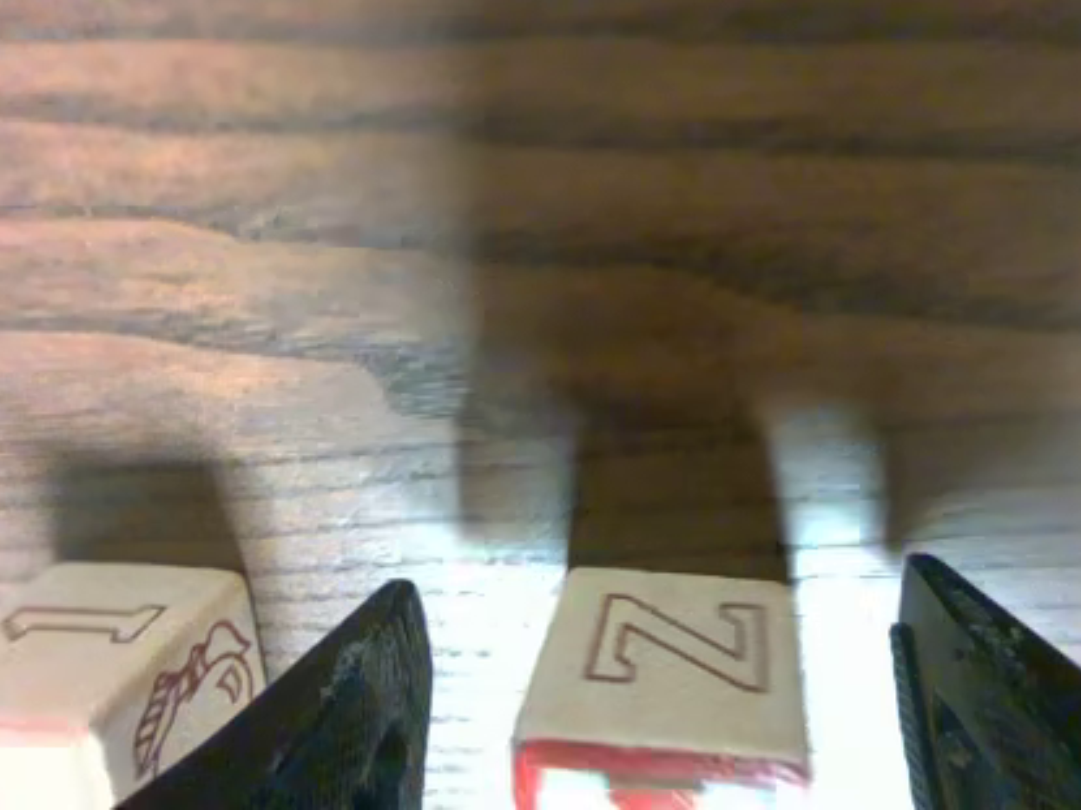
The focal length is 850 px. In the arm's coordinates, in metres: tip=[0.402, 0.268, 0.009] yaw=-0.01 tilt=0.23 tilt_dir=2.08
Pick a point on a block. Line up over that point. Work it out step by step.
Block: at (660, 720)
Going straight down, the gripper lands at: (641, 647)
Error right in the picture ≈ 0.003 m
Error up in the picture ≈ -0.001 m
Picture right, in the arm's axes = (cos(yaw), sin(yaw)) = (cos(-0.01), sin(-0.01)) = (1.000, -0.010)
Picture up, in the arm's axes = (-sin(yaw), cos(yaw)) = (0.010, 1.000)
Move = error right * picture right + error up * picture up = 0.003 * (1.000, -0.010) + (-0.001) * (0.010, 1.000) = (0.003, -0.001) m
Goal = tip + move = (0.402, 0.268) + (0.003, -0.001) = (0.405, 0.267) m
Length of the move = sqrt(0.003^2 + (-0.001)^2) = 0.003 m
Already lined up (within 0.02 m)? 0.003 < 0.02, so yes
